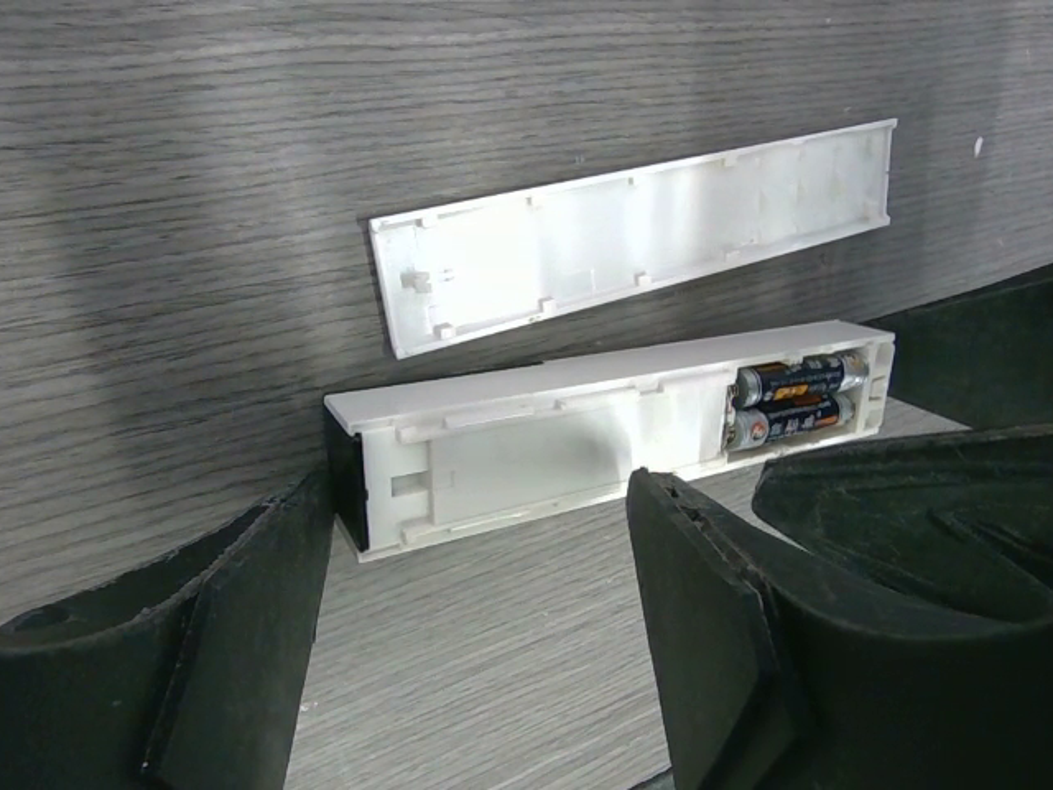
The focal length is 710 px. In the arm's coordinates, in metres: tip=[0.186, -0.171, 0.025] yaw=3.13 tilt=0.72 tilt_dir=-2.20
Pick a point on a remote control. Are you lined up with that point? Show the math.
Remote control: at (514, 445)
Spot straight below the gripper: (489, 483)
Gap right in the image ≈ 0.003 m
Gap up in the image ≈ 0.010 m
Image right, in the arm's axes = (cos(yaw), sin(yaw)) = (cos(3.13), sin(3.13)) = (-1.000, 0.012)
Image up, in the arm's axes = (-sin(yaw), cos(yaw)) = (-0.012, -1.000)
Move = gap right × image right + gap up × image up = 0.003 × (-1.000, 0.012) + 0.010 × (-0.012, -1.000) = (-0.003, -0.010) m
Target = tip + move = (0.186, -0.171) + (-0.003, -0.010) = (0.183, -0.181) m
Length of the move = √((-0.003)² + (-0.010)²) = 0.010 m
Lined up (within 0.02 m)? 0.010 < 0.02, so yes
